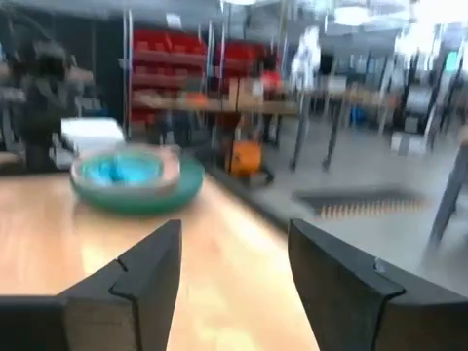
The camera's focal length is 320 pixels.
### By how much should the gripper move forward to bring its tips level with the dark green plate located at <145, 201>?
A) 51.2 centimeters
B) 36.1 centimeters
B) 36.1 centimeters

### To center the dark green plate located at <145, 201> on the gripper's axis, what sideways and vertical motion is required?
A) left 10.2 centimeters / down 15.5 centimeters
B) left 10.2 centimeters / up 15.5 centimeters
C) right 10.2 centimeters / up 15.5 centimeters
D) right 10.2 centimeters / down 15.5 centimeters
A) left 10.2 centimeters / down 15.5 centimeters

